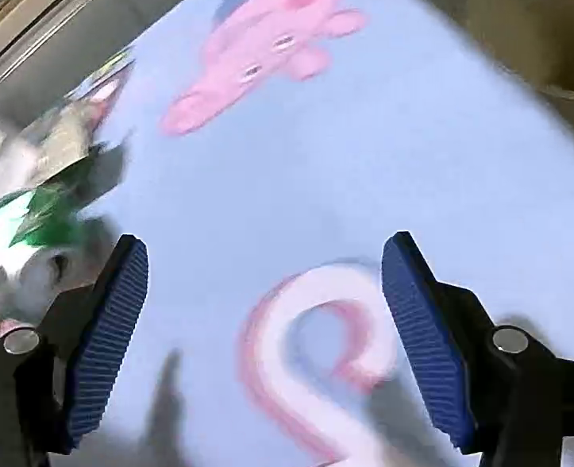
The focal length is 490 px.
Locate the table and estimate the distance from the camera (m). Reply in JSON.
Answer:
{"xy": [417, 162], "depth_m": 0.200}

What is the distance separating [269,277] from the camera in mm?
216

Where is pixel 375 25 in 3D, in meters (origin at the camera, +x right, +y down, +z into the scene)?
(0.053, -0.119, 0.265)

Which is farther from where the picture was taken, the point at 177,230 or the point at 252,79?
the point at 252,79

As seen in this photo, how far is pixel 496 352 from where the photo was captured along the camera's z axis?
0.264ft

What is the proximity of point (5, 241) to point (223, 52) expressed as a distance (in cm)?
21.4

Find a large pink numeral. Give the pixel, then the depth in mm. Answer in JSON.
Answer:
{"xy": [298, 392], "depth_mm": 179}

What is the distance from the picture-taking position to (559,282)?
5.61 inches

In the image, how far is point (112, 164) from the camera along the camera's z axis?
358 mm

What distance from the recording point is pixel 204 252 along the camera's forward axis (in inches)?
9.72

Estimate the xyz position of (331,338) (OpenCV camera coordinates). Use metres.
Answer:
(0.017, 0.040, 0.184)

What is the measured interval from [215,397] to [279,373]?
0.031 metres

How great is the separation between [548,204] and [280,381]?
0.386ft

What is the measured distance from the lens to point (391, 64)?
0.239m

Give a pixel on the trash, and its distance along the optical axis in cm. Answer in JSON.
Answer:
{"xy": [28, 211], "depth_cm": 27.8}

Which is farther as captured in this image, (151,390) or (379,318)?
(151,390)

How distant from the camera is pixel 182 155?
12.09 inches

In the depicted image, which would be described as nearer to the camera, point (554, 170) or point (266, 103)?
point (554, 170)

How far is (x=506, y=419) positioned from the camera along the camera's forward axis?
0.067 m

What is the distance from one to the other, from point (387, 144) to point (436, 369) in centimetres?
14.4
